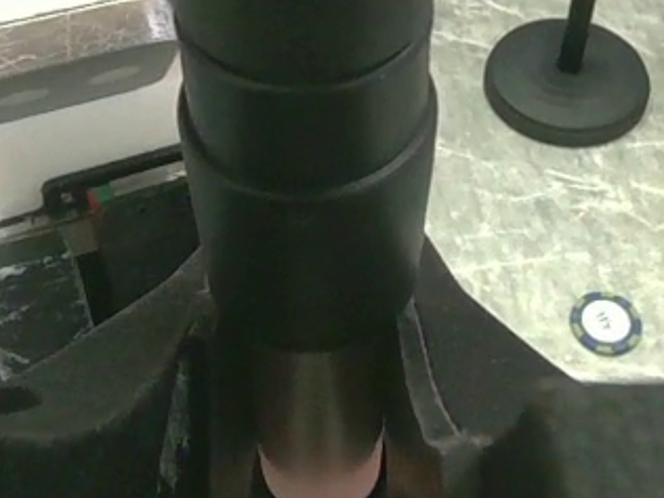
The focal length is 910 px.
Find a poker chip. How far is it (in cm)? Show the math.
Pixel: (606, 318)
Opposite edges: (581, 299), (631, 349)
Size in pixels = sqrt((631 - 581)**2 + (349 - 299)**2) = 71 px
Physical size ~ 3.9 cm
Depth = focal length * physical size / size in pixels = 910 * 3.9 / 71 = 50.0 cm
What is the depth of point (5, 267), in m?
0.187
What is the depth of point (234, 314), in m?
0.105
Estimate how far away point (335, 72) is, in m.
0.079
